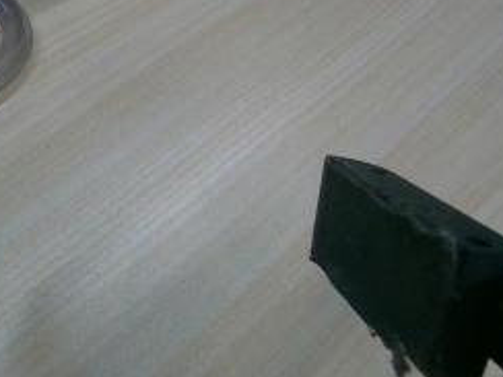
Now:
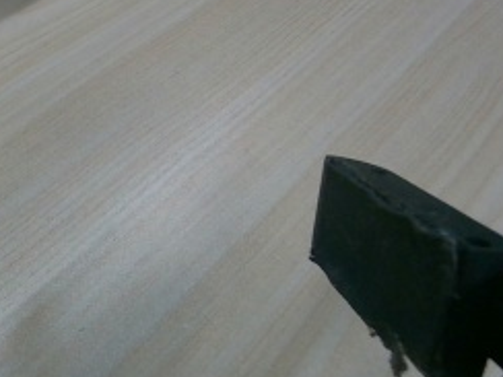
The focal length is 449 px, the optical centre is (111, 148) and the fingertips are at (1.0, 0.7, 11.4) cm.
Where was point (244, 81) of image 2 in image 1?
[323, 59]
